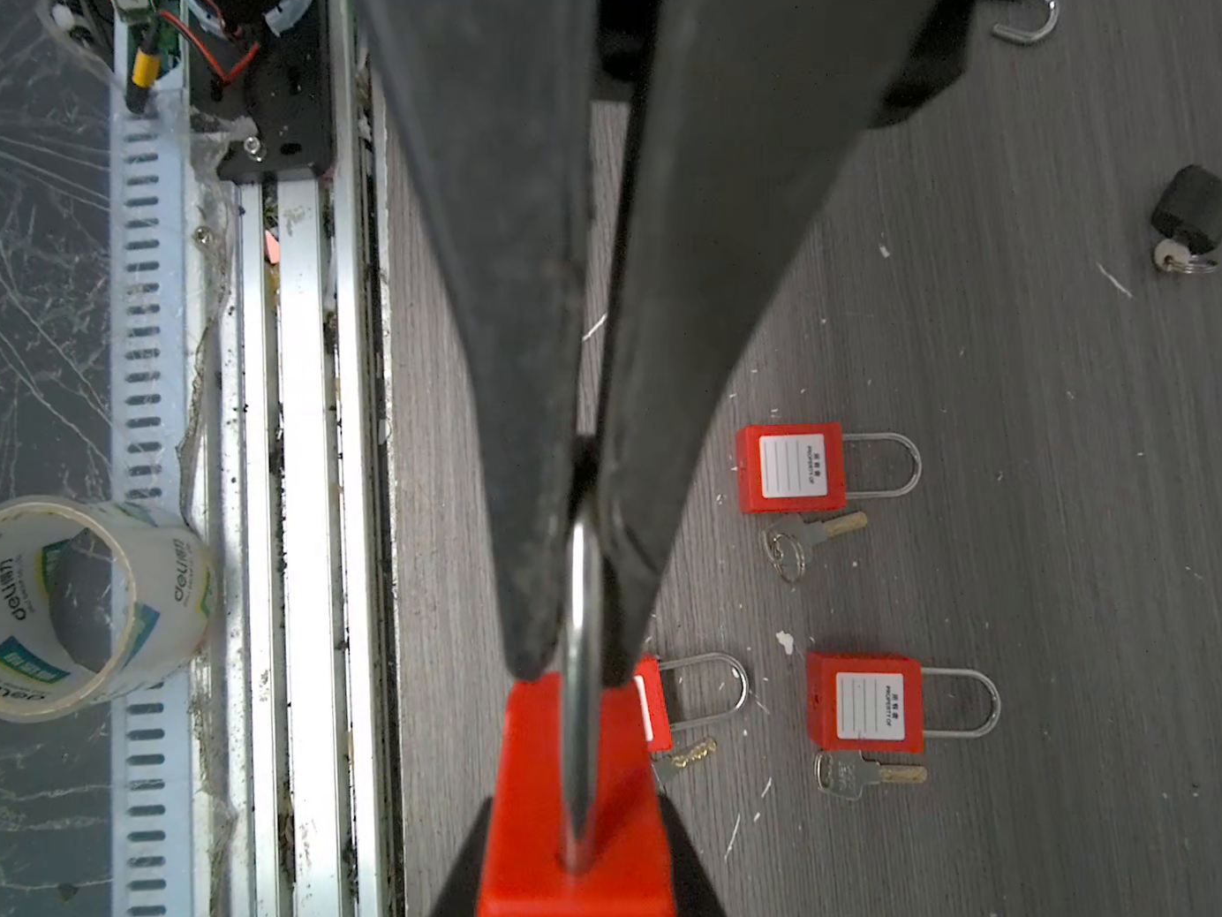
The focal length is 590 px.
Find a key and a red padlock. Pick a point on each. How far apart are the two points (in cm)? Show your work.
Key: at (845, 771), depth ≈ 28.4 cm
Red padlock: at (863, 690), depth ≈ 26.9 cm
Difference in the image plane ≈ 4.1 cm
Depth difference = 28.4 - 26.9 = 1.5 cm
Straight-line distance = √(difference in the image plane² + depth difference²) = √(4.1² + 1.5²) = 4.4 cm
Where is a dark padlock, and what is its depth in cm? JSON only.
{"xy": [1198, 204], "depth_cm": 29.4}
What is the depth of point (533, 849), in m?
0.071
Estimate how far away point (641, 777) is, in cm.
8.0
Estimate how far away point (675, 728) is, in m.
0.279
